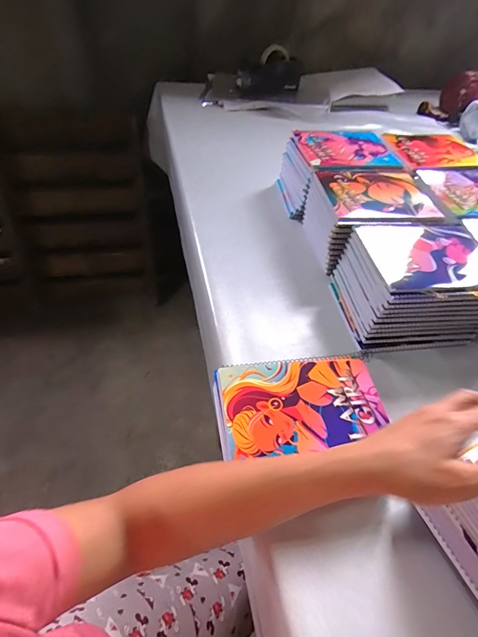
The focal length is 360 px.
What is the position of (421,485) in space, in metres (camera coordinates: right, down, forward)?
(0.120, 0.110, 0.237)

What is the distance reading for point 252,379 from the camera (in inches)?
17.54

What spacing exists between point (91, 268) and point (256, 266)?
3.231 ft

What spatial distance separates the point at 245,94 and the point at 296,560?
3.941ft

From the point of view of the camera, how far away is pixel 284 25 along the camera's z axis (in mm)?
1175

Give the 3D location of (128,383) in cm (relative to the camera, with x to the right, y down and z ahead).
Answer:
(-41.1, 24.2, 133.9)

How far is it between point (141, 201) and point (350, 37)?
2.817ft

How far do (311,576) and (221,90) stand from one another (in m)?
1.197

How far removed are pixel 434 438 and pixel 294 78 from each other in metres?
1.188

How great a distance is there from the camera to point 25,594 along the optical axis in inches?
8.28

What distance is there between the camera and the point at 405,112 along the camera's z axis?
1.147 m

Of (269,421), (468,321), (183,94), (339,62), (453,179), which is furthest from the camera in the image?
(339,62)

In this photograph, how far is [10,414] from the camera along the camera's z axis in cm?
119.8

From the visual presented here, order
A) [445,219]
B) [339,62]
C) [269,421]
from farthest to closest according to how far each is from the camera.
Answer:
[339,62] → [445,219] → [269,421]

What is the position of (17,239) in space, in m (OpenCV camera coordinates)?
(-0.813, -0.292, 1.325)

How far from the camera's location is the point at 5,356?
1281 millimetres

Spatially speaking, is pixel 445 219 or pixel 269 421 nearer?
pixel 269 421

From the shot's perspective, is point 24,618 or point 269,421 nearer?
point 24,618

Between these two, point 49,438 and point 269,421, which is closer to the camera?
point 269,421

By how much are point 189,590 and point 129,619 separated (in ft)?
0.260

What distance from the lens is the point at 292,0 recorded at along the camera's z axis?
1118 millimetres

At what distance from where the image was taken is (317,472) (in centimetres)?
26.0

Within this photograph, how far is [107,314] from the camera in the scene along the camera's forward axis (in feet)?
4.693
